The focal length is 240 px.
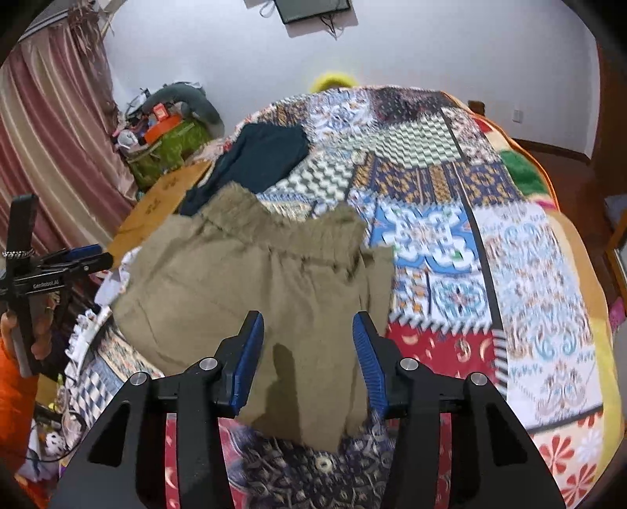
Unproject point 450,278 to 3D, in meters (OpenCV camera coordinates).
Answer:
(0.149, 0.020, 0.220)

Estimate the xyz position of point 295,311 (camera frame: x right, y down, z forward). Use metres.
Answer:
(-0.008, 0.036, 0.167)

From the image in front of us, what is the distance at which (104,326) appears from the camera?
219 mm

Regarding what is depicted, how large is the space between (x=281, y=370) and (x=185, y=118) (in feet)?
6.000

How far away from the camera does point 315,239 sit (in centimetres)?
20.3

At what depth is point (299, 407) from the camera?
12.4 cm

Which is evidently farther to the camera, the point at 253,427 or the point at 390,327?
the point at 390,327

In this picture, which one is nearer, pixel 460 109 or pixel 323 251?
pixel 323 251

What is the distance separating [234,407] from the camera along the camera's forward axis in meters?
0.063

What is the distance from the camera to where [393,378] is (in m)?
0.071

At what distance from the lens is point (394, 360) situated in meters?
0.080

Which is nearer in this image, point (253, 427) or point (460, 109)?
point (253, 427)

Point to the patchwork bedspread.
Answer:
[529, 274]

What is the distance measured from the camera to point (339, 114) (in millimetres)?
616

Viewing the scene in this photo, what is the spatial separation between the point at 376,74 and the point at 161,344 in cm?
158.7

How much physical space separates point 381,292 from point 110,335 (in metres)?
0.290

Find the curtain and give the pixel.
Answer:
(51,157)

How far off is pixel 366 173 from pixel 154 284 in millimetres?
333

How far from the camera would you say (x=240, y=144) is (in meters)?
0.560

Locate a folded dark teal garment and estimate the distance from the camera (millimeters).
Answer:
(259, 161), 523 millimeters
